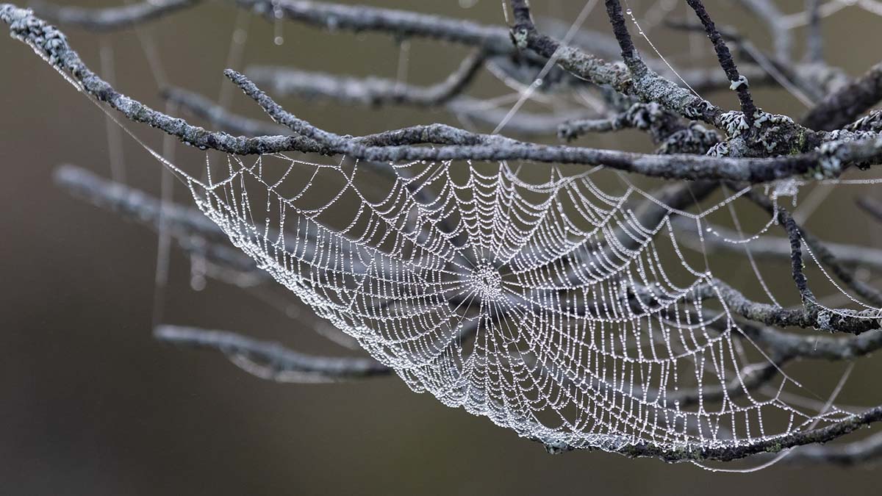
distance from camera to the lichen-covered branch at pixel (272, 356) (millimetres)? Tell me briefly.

503 millimeters, roughly.

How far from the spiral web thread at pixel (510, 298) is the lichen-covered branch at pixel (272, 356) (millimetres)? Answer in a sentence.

The distance is about 98 millimeters.

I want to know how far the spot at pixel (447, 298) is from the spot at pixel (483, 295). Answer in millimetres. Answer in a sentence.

My estimate is 14 millimeters.

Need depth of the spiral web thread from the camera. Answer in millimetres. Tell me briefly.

About 471 millimeters.

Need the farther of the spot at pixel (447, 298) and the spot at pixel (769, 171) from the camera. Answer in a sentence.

The spot at pixel (447, 298), it's more distant.

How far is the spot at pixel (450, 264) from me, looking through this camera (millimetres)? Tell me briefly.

Close to 504 millimeters.

